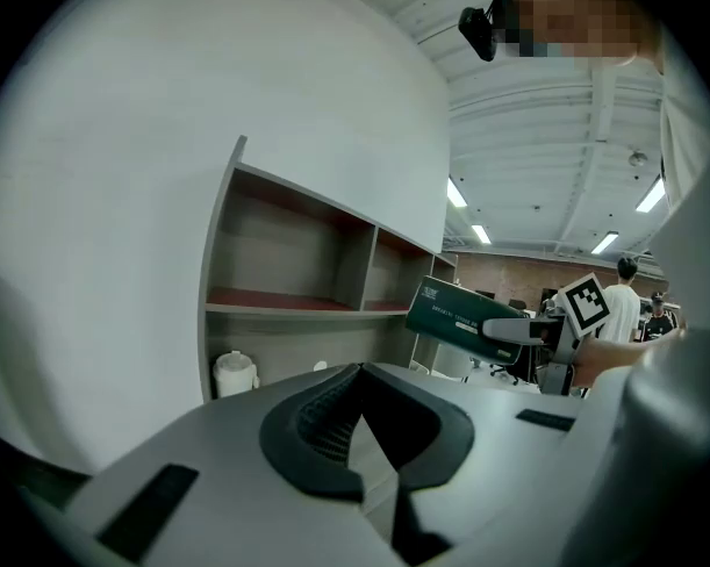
Of the point at (357, 300) and the point at (509, 270), the lower depth value goes to the point at (357, 300).
Of the point at (288, 371) and the point at (460, 361), the lower depth value goes to the point at (288, 371).
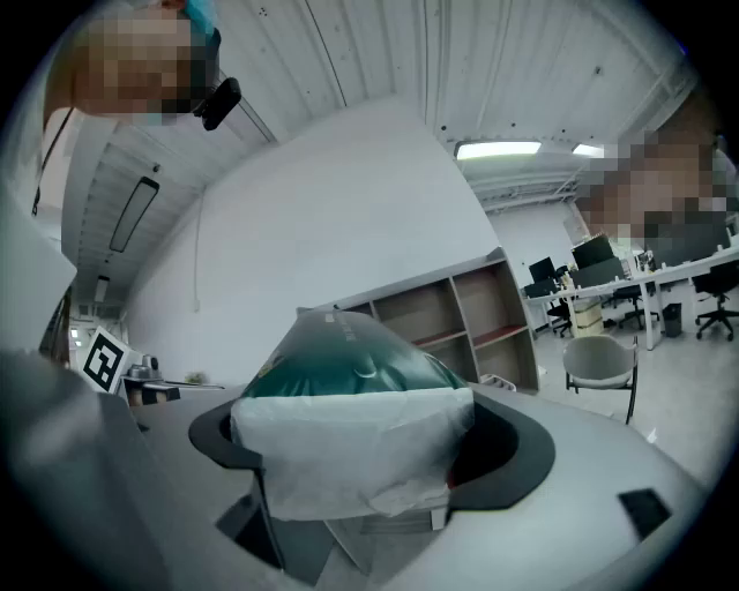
Of the point at (461, 259) and the point at (352, 201), the lower depth value goes to the point at (461, 259).
Of the point at (428, 322) and the point at (513, 201), the lower depth value goes to the point at (428, 322).
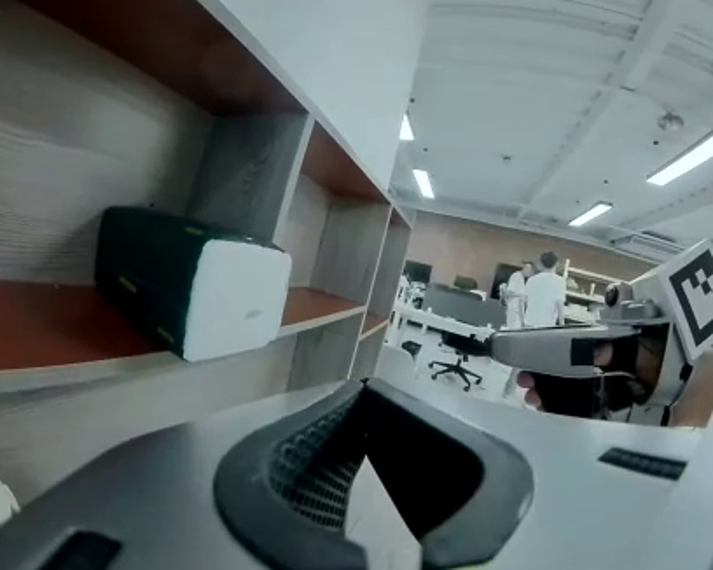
Of the point at (378, 32) and the point at (138, 152), the lower depth value goes to the point at (138, 152).
Of the point at (416, 104) and the point at (205, 317), the lower depth value goes to the point at (205, 317).
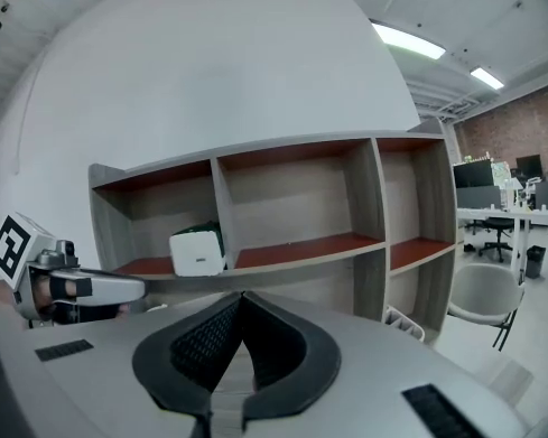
Of the point at (221, 233) and the point at (189, 177), the lower depth value goes to the point at (221, 233).
